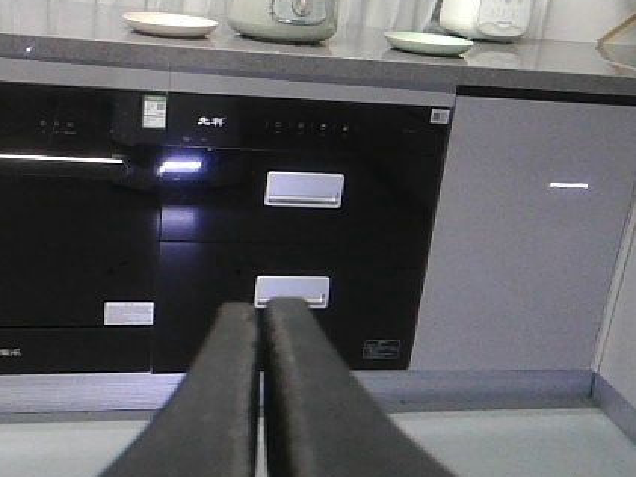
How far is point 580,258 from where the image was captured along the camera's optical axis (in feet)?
5.815

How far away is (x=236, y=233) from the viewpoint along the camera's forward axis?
1.546 metres

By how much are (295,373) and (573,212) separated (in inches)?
67.61

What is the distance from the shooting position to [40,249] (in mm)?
1445

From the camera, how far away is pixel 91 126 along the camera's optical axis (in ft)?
4.519

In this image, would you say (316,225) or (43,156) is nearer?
(43,156)

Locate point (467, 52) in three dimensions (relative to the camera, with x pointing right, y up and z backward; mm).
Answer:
(339, 424, -1699)

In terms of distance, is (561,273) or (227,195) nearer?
(227,195)

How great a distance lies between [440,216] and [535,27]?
87.1 cm

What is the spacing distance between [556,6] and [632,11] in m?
0.249

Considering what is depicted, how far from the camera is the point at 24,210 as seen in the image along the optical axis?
140.4cm

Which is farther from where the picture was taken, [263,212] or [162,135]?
[263,212]

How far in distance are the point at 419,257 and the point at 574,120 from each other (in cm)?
43.8

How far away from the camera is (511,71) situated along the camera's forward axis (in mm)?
1538

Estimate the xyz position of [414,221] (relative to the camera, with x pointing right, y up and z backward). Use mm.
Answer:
(207, 38, -1639)

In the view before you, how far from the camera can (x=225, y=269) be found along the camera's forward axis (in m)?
1.552

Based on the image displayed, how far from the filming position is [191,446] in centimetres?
7.9

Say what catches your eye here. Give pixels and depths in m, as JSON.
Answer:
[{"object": "plate", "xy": [169, 23], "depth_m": 1.538}, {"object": "pot", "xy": [284, 8], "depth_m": 1.470}]
